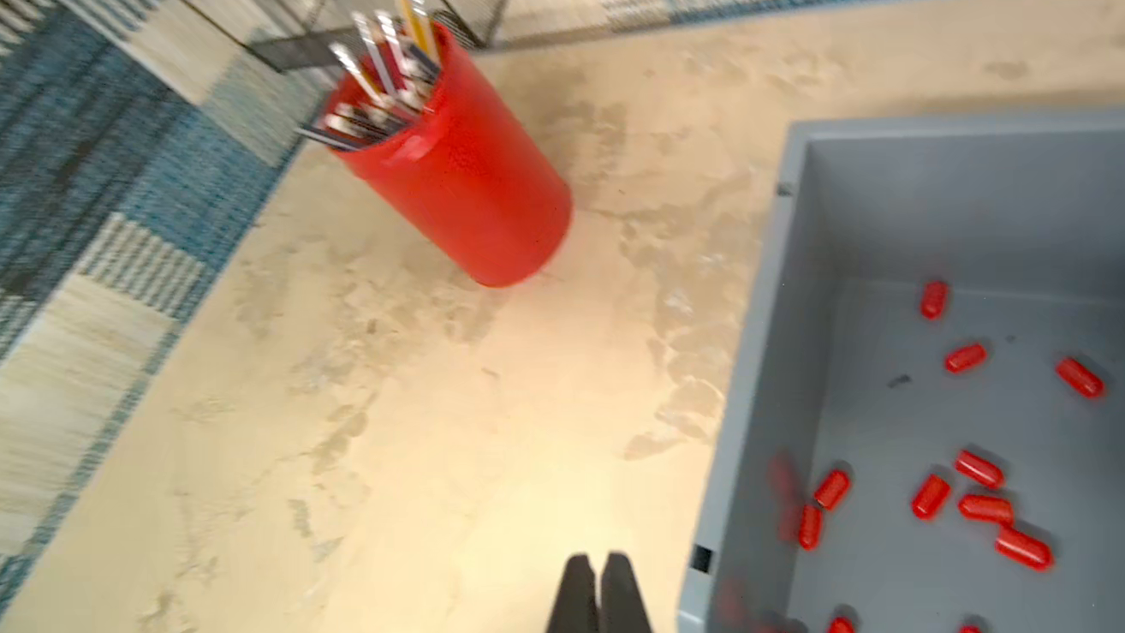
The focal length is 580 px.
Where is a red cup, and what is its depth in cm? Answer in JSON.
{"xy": [461, 171], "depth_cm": 36.9}
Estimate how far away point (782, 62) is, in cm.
44.4
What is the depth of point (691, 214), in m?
0.413
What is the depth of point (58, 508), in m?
0.615
